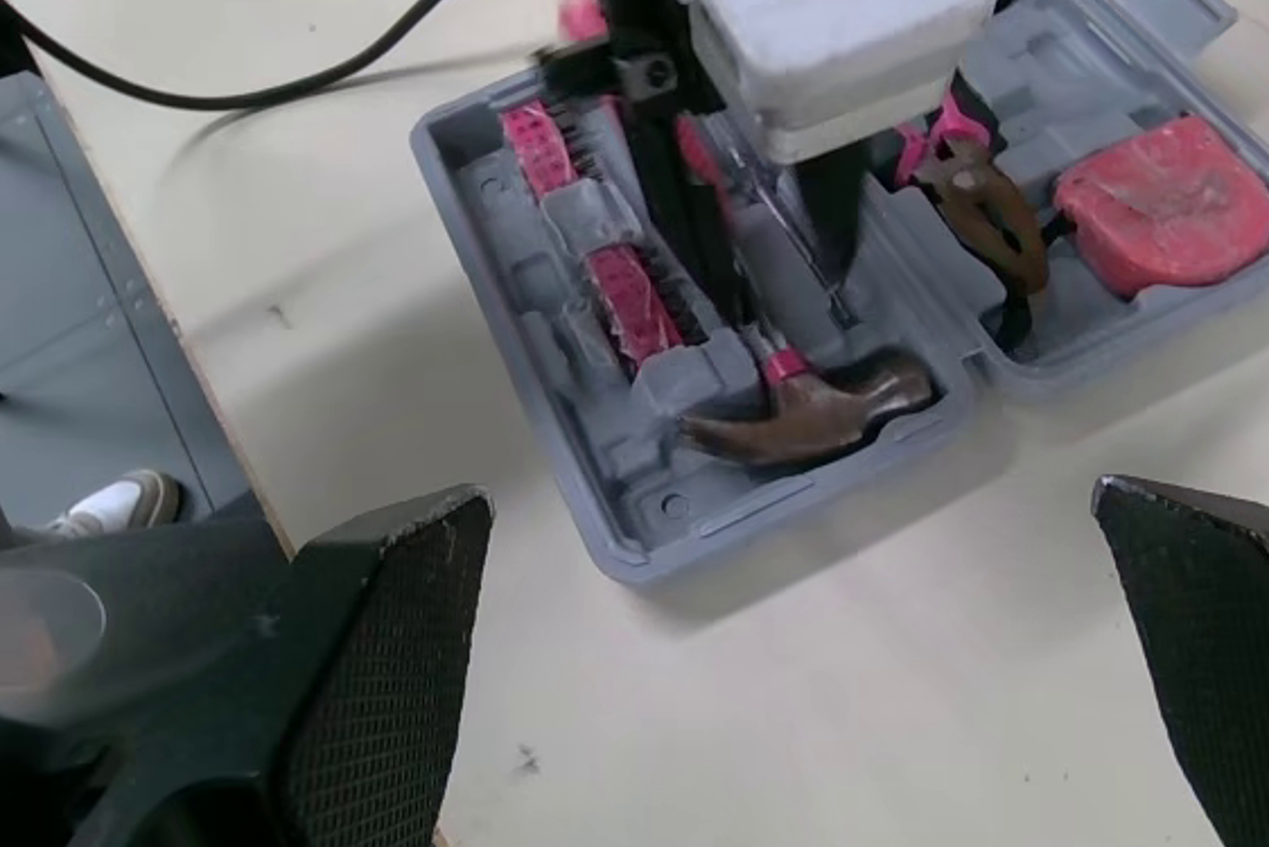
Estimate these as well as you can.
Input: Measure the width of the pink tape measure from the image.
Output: The real width of the pink tape measure is roughly 5.9 cm.
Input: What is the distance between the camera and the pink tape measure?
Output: From where the picture was taken, the pink tape measure is about 27.2 cm away.
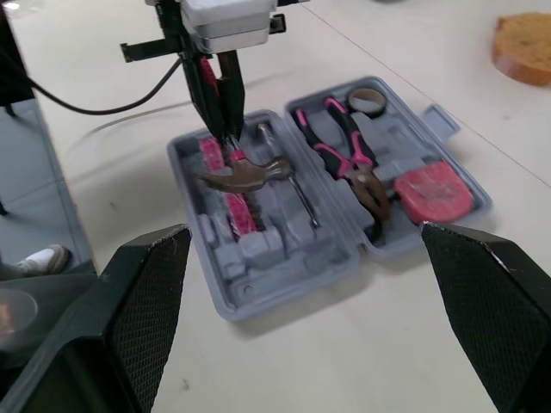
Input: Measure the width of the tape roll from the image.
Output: The real width of the tape roll is roughly 4.1 cm.
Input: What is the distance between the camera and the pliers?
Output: From where the picture was taken, the pliers is about 31.2 cm away.
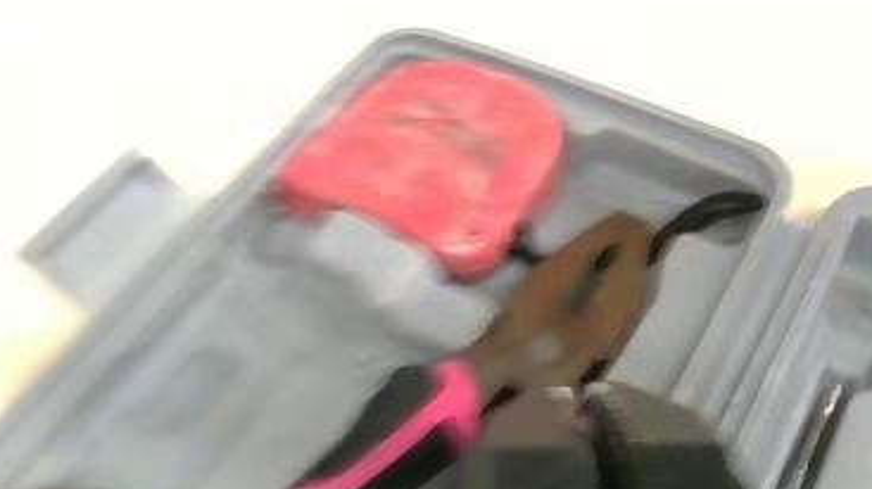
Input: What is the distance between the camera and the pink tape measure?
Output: From where the picture was taken, the pink tape measure is about 22.7 cm away.
